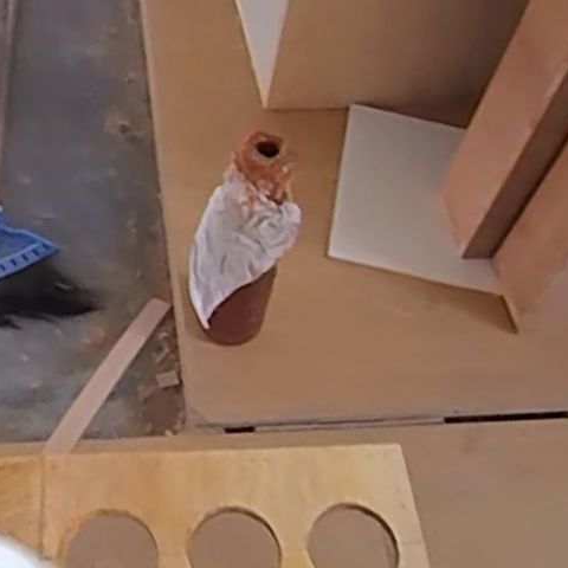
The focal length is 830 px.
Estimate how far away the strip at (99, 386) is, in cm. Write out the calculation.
Endpoints: (160, 299), (52, 454)
True size ≈ 24.2 cm
Size in pixels = √((160 − 52)² + (454 − 299)²) = 189 px
Depth = focal length × true size / size in pixels = 830 × 24.2 / 189 = 106.3 cm
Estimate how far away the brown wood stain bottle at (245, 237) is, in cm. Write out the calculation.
Endpoints: (284, 141), (206, 336)
True size ≈ 23.8 cm
Size in pixels = √((284 − 206)² + (336 − 141)²) = 210 px
Depth = focal length × true size / size in pixels = 830 × 23.8 / 210 = 94.1 cm
